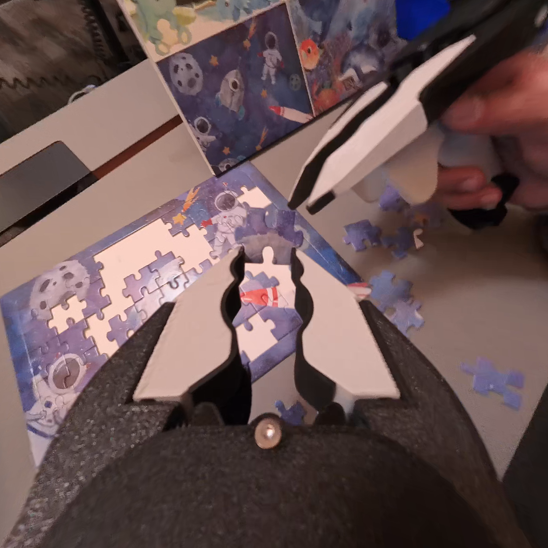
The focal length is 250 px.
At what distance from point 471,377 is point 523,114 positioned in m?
0.17

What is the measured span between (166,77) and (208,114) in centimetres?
4.5

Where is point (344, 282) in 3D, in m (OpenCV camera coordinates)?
(0.065, 0.008, 0.227)

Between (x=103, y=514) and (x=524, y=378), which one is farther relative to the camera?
(x=524, y=378)

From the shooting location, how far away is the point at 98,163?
12.42 inches

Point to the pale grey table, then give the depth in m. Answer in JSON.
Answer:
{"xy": [453, 298], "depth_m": 0.214}

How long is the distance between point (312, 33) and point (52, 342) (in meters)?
0.41

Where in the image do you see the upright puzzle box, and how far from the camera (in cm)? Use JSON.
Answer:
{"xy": [232, 86], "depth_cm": 25.6}

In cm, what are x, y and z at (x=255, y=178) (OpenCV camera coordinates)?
(-2.1, -11.1, 28.5)

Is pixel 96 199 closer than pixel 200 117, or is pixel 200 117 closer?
pixel 200 117

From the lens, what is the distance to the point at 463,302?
21.2cm

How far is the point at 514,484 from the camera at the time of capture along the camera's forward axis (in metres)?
0.16

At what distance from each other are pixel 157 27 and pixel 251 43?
3.47 inches

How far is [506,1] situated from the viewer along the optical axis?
0.11 metres

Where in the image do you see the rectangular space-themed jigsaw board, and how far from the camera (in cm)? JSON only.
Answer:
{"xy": [137, 251], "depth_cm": 25.8}

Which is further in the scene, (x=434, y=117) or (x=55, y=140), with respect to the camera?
(x=55, y=140)

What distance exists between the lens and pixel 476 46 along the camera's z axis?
10.2 cm

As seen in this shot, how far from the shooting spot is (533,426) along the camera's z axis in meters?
0.17

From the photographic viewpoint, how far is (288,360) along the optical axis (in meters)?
0.20

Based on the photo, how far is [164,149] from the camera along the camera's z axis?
316 mm
